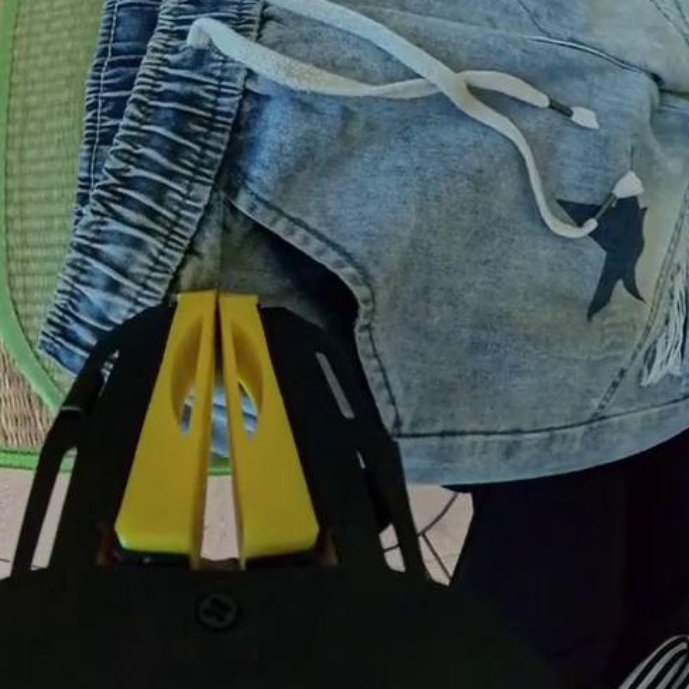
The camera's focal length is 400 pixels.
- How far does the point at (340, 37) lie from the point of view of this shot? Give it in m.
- About 0.132m
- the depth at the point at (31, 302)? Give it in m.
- About 0.149m
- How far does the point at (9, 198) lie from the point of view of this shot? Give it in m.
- About 0.134m
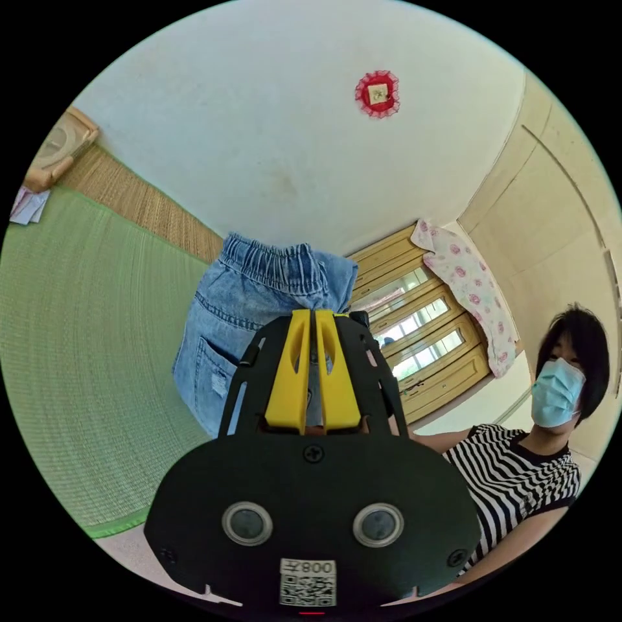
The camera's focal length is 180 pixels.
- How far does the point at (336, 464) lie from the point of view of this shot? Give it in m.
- About 0.044m
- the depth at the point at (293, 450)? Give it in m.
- About 0.048m
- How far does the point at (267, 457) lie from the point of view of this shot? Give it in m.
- About 0.046m
